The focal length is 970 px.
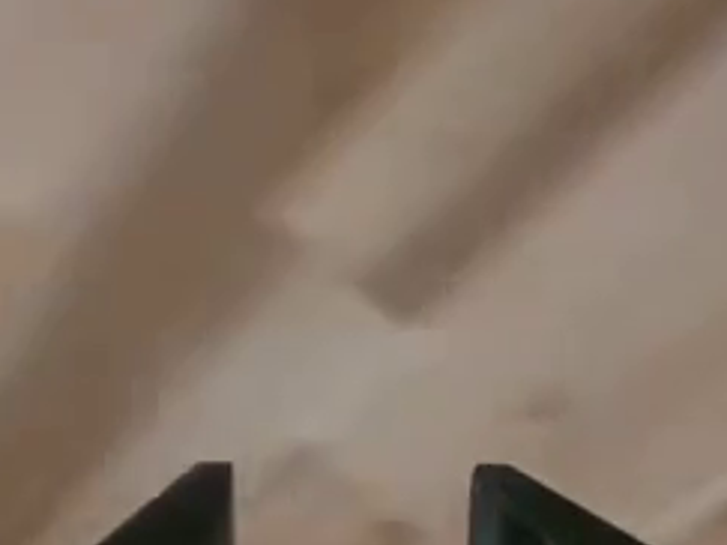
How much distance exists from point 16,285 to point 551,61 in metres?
0.144

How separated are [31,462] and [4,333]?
0.132ft

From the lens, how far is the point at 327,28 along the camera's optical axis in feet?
0.732

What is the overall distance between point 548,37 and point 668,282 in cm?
6.4

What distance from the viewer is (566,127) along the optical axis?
22.6cm

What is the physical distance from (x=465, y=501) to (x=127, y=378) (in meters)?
0.097

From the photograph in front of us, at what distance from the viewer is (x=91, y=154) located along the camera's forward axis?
237 millimetres

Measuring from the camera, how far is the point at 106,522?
273 mm

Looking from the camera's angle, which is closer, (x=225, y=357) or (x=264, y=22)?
(x=264, y=22)

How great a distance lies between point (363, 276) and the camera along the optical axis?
0.242m

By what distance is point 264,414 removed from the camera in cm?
25.7

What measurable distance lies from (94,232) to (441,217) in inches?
3.43

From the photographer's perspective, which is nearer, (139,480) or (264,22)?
(264,22)

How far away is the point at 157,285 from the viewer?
247 millimetres

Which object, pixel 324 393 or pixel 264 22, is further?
pixel 324 393

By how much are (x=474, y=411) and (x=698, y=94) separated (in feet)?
0.299

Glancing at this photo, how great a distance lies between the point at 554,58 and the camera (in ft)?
0.726

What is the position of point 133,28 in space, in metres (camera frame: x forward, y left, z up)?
(0.226, 0.054, 0.057)

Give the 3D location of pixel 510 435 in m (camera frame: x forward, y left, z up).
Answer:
(0.253, -0.037, -0.042)

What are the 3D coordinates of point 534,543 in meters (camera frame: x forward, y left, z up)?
(0.083, -0.014, -0.023)

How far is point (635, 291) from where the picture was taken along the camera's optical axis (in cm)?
23.8
